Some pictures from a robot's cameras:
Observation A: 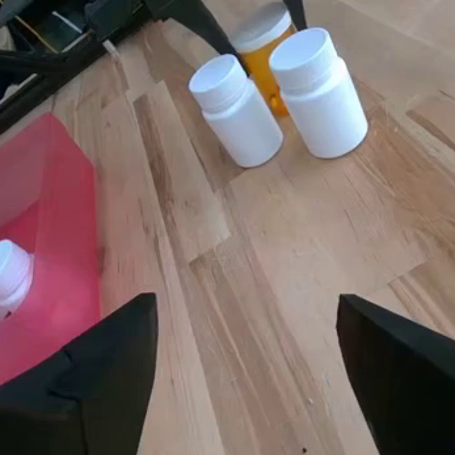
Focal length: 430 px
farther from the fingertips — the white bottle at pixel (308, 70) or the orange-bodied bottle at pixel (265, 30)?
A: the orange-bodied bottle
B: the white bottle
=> A
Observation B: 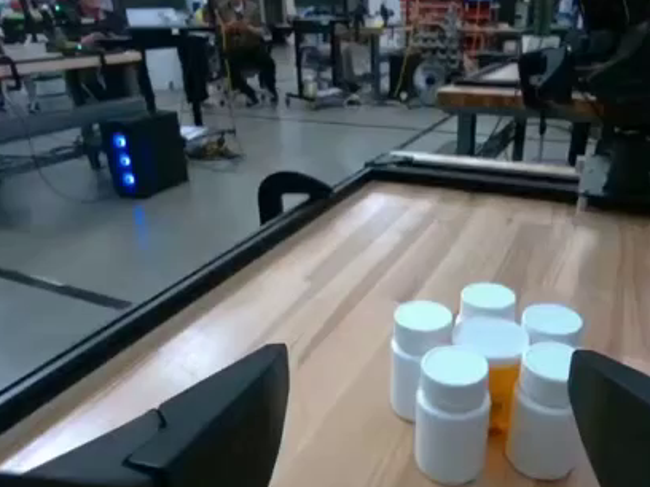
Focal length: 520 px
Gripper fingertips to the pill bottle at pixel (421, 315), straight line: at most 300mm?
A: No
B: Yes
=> B
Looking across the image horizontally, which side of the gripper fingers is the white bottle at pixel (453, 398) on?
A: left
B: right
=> B
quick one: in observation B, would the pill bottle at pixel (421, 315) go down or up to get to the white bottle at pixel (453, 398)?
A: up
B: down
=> B
